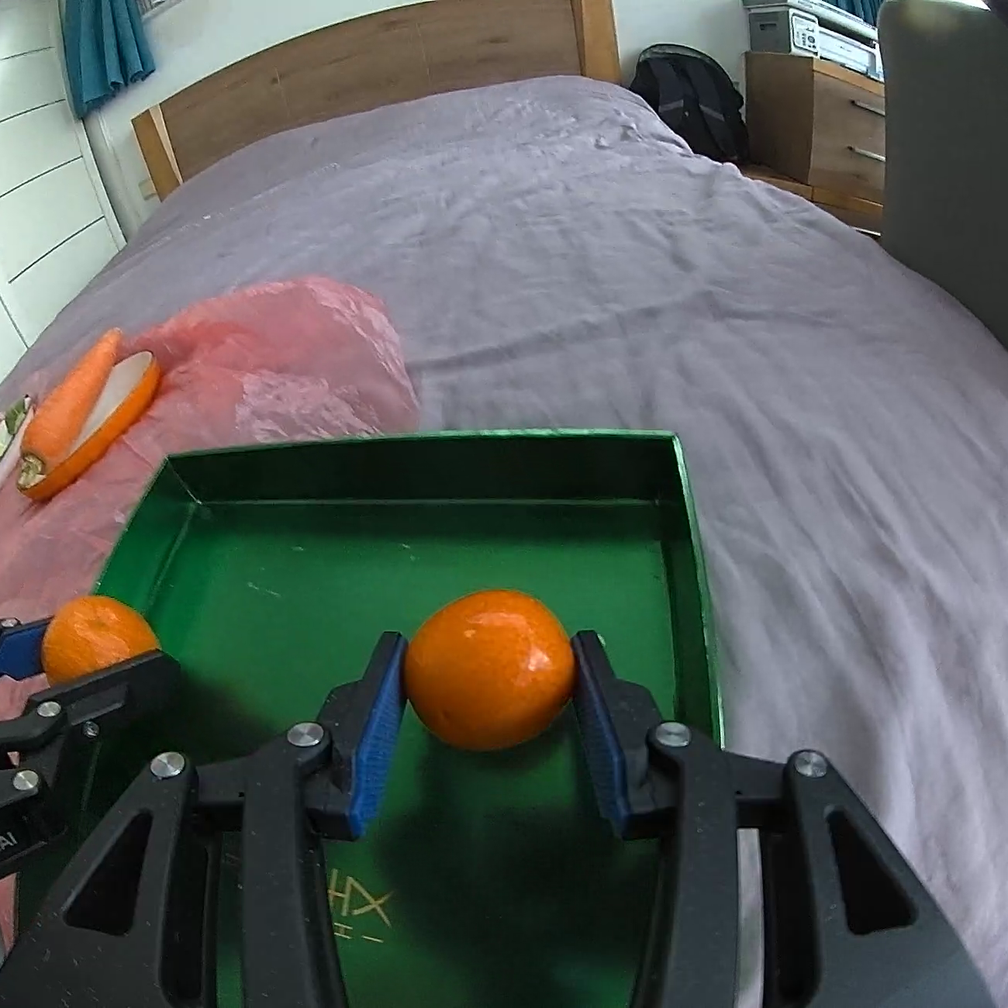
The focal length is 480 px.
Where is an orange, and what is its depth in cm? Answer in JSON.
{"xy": [491, 663], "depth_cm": 9.9}
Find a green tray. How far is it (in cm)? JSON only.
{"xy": [486, 887], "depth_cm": 10.2}
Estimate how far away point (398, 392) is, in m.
0.220
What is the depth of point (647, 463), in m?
0.159
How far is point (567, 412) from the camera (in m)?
0.206
